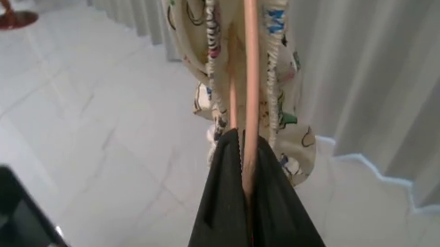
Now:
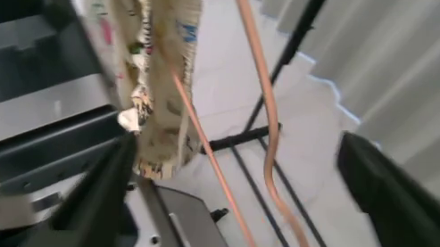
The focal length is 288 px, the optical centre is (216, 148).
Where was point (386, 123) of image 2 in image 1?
[357, 134]
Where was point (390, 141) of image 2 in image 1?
[368, 148]
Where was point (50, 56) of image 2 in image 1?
[7, 244]
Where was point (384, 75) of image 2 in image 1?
[333, 95]
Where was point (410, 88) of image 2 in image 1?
[360, 99]
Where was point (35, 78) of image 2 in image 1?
out of view
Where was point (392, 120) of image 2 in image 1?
[360, 130]
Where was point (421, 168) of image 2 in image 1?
[408, 163]
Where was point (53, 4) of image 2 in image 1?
[0, 193]
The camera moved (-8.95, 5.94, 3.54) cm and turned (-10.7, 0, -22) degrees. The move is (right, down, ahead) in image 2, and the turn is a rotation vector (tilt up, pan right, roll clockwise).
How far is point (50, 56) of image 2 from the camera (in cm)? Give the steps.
Match in image 1: (7, 244)
Lens distortion: small
With the camera's turn undone = (7, 244) rotated by (10.7, 0, 22) degrees = (0, 106)
Disparity in x = 0 - 50 = -50 px
Pixels from centre = 0 - 216 = -216 px
Depth = (focal length · move right - pixels from centre · move ahead) / disparity = (288 · (-8.95) - (-216) · 3.54) / (-50) = (-2577.6 - (-764.64)) / (-50) = -1812.96 / (-50) = 36.3 cm
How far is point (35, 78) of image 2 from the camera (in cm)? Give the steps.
Match in image 1: out of view, so can't triangulate
Depth by eye ≈ 33.9 cm
